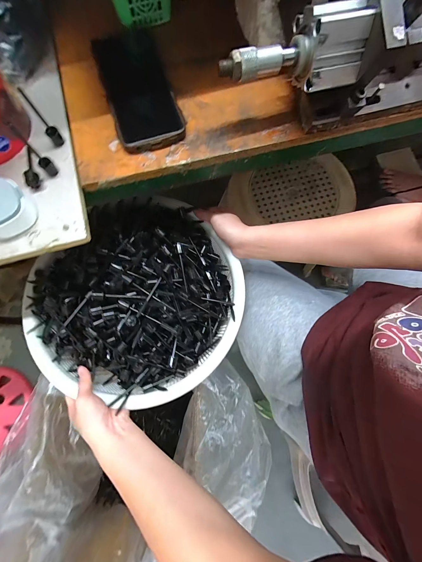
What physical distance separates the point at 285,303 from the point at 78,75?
42.6 cm

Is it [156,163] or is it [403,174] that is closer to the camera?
[156,163]

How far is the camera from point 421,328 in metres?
0.22

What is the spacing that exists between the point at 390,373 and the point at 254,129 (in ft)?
0.96

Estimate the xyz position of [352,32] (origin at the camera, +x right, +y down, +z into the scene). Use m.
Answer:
(0.128, -0.225, 0.216)

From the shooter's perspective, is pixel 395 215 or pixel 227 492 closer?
pixel 395 215

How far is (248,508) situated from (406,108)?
66.6 centimetres

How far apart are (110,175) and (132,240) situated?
11.5 centimetres

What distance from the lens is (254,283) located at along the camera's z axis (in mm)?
440

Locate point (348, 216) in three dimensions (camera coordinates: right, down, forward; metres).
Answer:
(0.177, -0.082, 0.306)

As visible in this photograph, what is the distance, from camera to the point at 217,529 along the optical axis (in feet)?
0.73

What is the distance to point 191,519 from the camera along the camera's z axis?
0.23 m

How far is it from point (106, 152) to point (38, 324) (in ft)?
0.93

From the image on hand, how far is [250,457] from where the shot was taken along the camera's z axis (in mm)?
451

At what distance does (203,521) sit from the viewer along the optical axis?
8.90 inches

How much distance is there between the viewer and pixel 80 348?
1.169 feet

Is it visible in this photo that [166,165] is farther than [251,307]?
No

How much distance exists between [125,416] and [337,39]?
1.572 ft

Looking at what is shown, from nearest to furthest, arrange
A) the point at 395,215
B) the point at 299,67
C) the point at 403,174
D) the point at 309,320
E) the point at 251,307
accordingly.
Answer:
the point at 299,67 < the point at 395,215 < the point at 309,320 < the point at 251,307 < the point at 403,174

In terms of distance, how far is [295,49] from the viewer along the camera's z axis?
0.23 meters

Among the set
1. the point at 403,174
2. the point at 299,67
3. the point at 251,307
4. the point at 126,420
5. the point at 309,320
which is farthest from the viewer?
the point at 403,174

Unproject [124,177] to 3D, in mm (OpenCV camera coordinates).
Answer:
(-102, -121, 281)

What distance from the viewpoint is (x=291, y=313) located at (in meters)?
0.37
